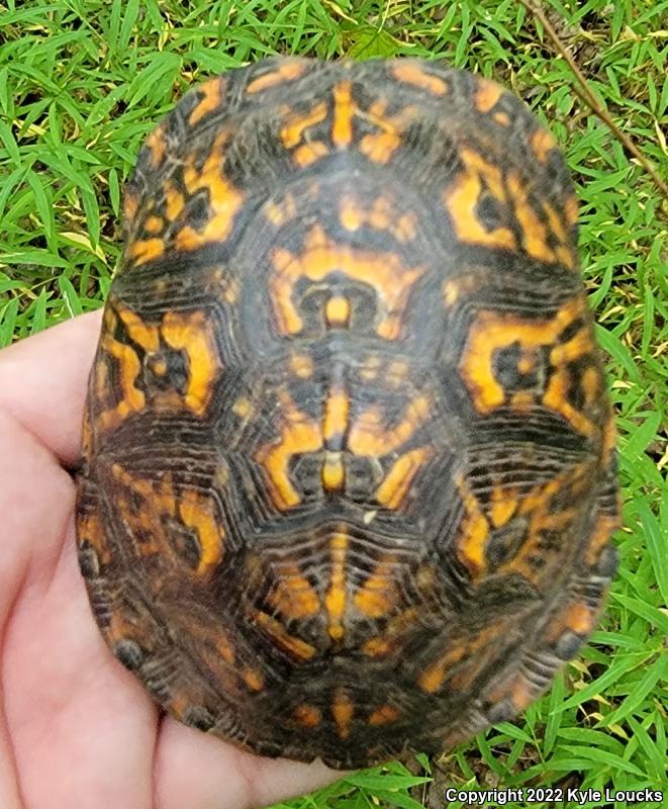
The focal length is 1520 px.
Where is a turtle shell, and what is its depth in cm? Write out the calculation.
Position in the image: (350, 413)
Edges: (340, 767), (355, 64)
Size in the image = sqrt((355 - 340)^2 + (767 - 64)^2) = 703 px
Actual size: about 13.2 cm
Distance = focal length * actual size / size in the image = 1520 * 13.2 / 703 = 28.5 cm
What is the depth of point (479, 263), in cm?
28.0
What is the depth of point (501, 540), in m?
0.286
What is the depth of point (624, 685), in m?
0.375
